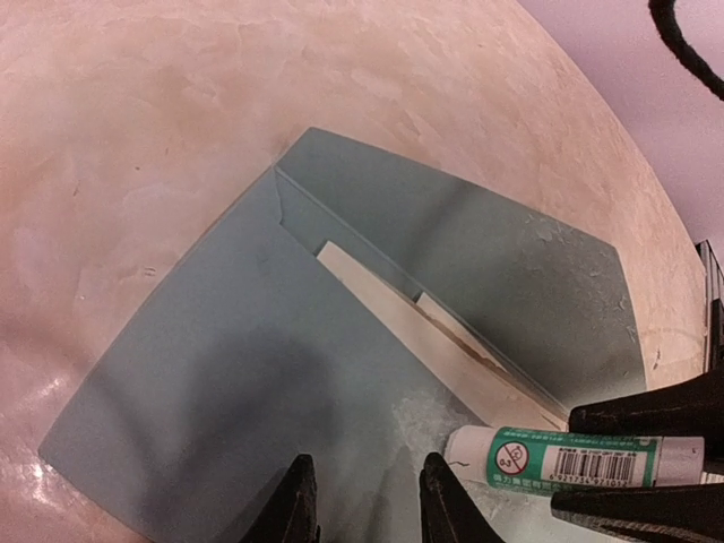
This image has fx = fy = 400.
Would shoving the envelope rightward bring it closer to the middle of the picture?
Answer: yes
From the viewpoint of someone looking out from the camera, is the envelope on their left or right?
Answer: left
